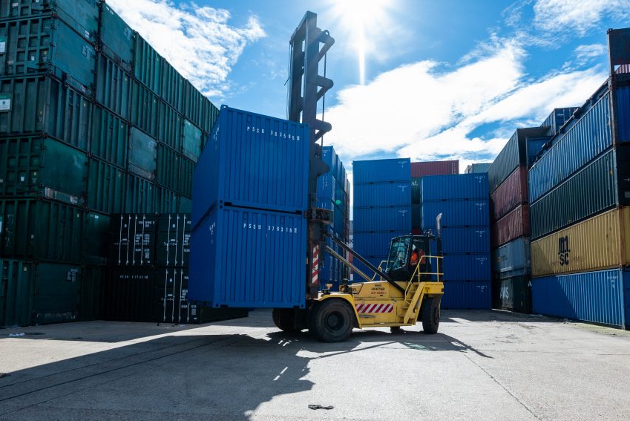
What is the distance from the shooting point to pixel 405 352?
10.1 m

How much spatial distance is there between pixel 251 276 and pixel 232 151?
2.73 metres

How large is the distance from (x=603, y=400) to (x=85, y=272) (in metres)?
16.0

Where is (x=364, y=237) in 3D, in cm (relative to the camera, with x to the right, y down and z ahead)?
(348, 191, 3327)

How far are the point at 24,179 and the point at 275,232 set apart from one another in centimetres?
933

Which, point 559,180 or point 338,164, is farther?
point 338,164

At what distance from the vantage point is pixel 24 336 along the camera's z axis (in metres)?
12.0

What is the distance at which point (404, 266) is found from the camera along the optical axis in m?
14.5

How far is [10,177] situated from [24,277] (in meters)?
3.26

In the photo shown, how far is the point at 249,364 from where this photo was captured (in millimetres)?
8438

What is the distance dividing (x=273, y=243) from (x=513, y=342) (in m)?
6.64

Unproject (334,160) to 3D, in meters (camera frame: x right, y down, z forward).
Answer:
(1.32, -3.41, 32.31)

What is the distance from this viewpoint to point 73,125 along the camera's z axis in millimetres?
16429

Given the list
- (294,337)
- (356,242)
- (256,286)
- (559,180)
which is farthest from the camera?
(356,242)

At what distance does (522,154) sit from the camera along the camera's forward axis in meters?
26.6

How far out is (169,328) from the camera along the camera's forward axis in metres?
15.2

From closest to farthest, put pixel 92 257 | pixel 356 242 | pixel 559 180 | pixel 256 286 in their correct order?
1. pixel 256 286
2. pixel 92 257
3. pixel 559 180
4. pixel 356 242

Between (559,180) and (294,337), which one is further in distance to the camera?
(559,180)

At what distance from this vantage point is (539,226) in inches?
958

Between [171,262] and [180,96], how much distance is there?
31.5 ft

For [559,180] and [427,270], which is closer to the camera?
[427,270]

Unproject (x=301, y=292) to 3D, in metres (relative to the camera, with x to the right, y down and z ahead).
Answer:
(-0.30, 1.85, 10.90)

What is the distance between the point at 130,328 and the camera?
1480cm
